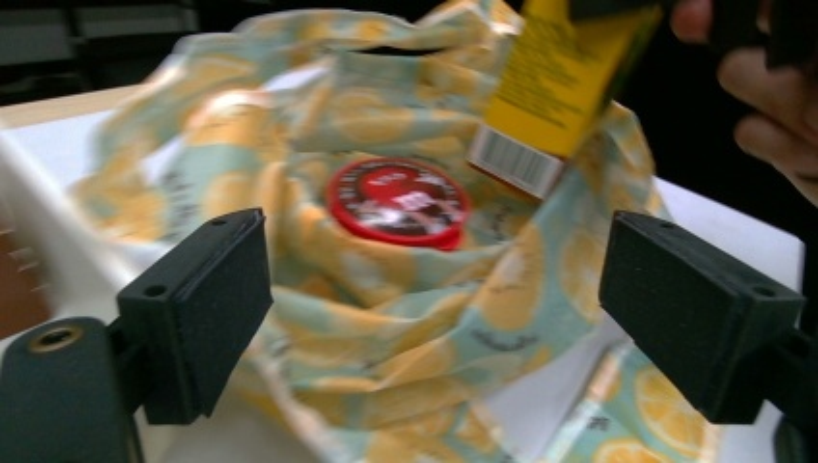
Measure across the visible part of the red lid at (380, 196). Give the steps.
Physical size ≈ 6.3 cm
Edge pixels: (329, 187), (467, 214)
Size in pixels = sqrt((467 - 329)^2 + (214 - 187)^2) = 141 px
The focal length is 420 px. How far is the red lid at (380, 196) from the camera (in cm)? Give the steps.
Distance = focal length * physical size / size in pixels = 420 * 6.3 / 141 = 18.8 cm
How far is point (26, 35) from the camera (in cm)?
123.6
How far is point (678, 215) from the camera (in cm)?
35.1
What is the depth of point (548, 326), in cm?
17.3
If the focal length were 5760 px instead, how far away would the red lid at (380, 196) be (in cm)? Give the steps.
Distance = focal length * physical size / size in pixels = 5760 * 6.3 / 141 = 257.4 cm
